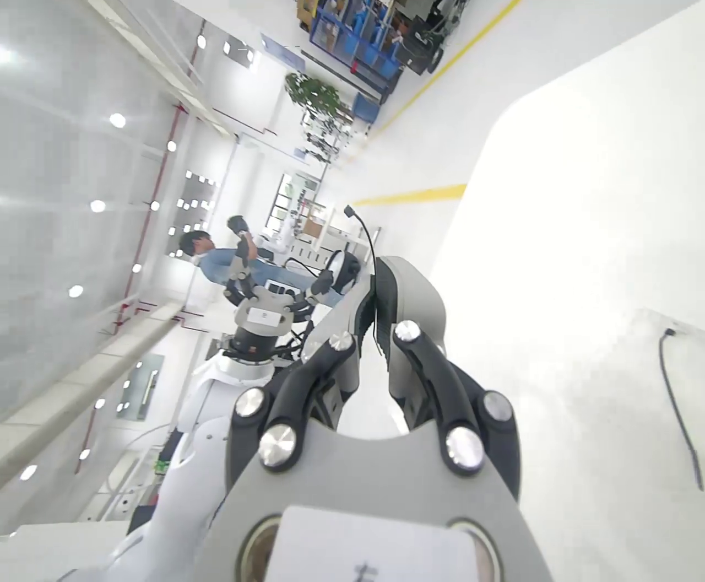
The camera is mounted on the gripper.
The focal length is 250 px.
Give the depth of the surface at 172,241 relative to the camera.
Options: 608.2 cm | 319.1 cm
608.2 cm
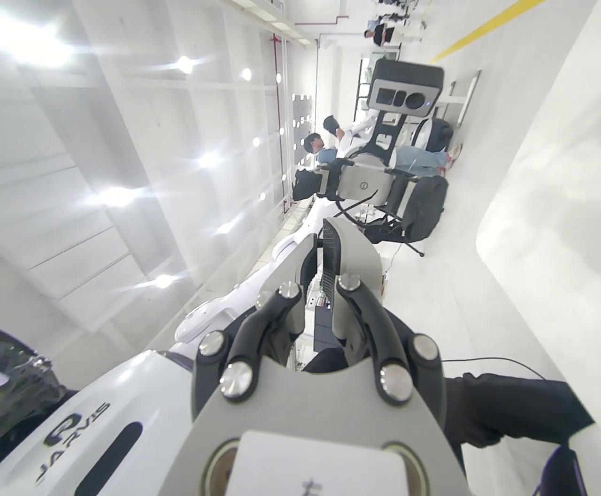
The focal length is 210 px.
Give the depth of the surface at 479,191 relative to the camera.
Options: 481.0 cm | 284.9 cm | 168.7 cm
168.7 cm
